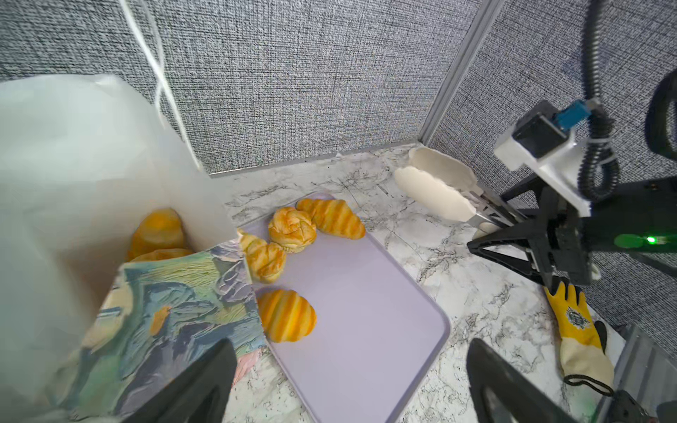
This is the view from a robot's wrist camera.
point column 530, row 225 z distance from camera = 21.9 cm
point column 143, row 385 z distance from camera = 15.6 cm
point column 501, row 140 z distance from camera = 21.8 cm
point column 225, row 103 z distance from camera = 47.0 cm
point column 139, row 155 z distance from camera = 25.9 cm
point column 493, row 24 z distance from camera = 63.6 cm
